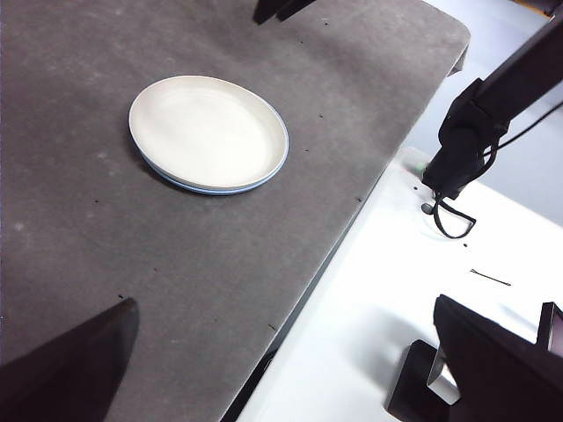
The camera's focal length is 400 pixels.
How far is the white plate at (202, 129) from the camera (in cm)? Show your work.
Real size ≈ 20.6 cm
Opposite edges: (129, 122), (288, 146)
Size in pixels = √((288 - 129)² + (146 - 122)²) = 161 px
Depth = focal length × real size / size in pixels = 400 × 20.6 / 161 = 51.2 cm
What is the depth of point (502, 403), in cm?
8.9
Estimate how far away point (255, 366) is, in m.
0.404
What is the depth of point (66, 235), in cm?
43.3
